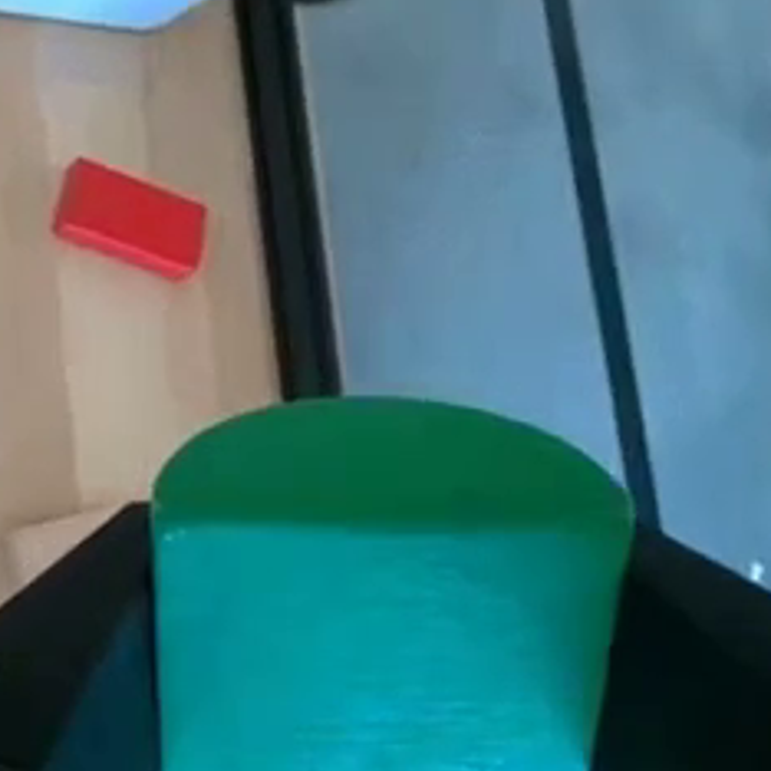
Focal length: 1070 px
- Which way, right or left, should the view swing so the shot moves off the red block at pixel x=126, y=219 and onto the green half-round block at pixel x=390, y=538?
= right
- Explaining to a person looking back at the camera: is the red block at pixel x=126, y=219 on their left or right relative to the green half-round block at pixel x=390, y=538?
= right
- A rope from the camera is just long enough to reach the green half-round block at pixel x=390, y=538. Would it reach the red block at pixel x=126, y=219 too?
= no
